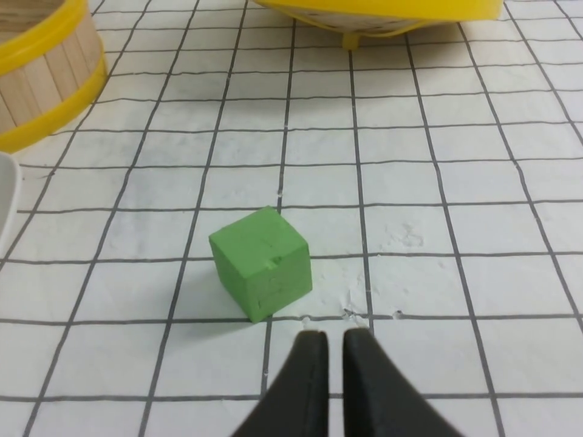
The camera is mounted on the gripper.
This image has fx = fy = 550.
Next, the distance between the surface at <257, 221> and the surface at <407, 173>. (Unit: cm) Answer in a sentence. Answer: The surface at <257, 221> and the surface at <407, 173> sit about 12.0 cm from each other.
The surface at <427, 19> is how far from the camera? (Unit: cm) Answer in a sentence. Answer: Looking through the camera, the surface at <427, 19> is about 38.0 cm away.
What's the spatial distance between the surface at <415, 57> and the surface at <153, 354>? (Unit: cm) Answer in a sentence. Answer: In the real scene, the surface at <415, 57> and the surface at <153, 354> are separated by 32.0 cm, point to point.
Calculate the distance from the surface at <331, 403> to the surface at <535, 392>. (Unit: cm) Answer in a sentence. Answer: Measured point to point, the surface at <331, 403> and the surface at <535, 392> are 8.7 cm apart.
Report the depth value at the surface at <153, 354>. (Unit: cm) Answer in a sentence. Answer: From the lens, the surface at <153, 354> is about 25.5 cm away.
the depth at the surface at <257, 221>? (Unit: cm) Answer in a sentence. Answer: In camera coordinates, the surface at <257, 221> has a depth of 26.4 cm.
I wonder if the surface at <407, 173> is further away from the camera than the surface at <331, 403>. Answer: yep
